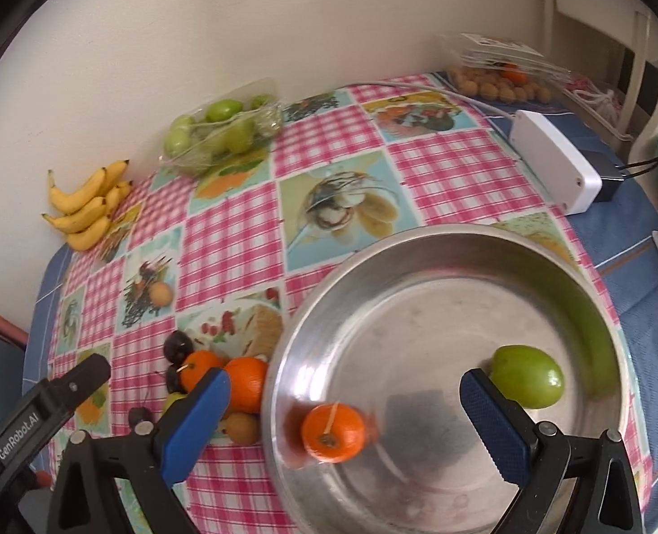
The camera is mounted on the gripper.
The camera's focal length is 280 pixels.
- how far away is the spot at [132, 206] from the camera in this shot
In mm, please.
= 400
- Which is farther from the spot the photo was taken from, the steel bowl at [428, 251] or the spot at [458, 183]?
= spot at [458, 183]
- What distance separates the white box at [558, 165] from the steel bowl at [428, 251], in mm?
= 163
